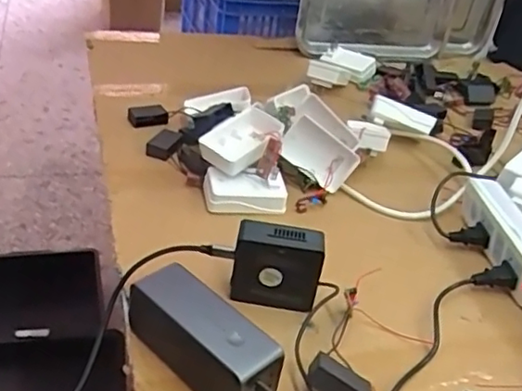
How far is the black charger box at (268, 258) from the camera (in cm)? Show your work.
Opposite edges: (233, 259), (321, 273)
Real span ≈ 8.0 cm
Span in pixels = √((321 - 233)² + (273 - 259)²) = 89 px
Focal length ≈ 610 px
Distance from the camera = focal length × real span / span in pixels = 610 × 8.0 / 89 = 54.8 cm
